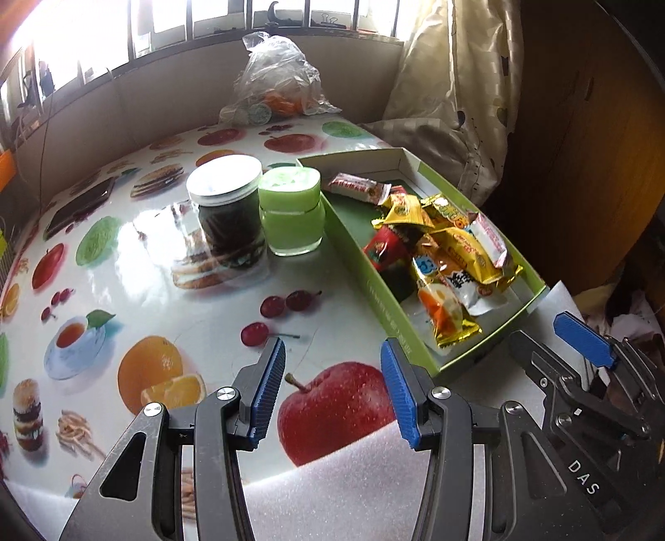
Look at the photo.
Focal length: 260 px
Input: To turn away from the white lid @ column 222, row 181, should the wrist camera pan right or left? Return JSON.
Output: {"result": "right"}
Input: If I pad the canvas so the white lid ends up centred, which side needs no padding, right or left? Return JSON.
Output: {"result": "right"}
